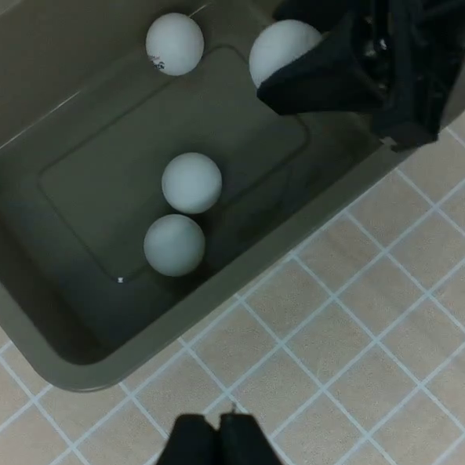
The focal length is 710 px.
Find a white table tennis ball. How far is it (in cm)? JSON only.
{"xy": [174, 41], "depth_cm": 46.2}
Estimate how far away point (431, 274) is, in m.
0.48
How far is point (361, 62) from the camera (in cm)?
30.4
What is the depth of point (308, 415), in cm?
44.9
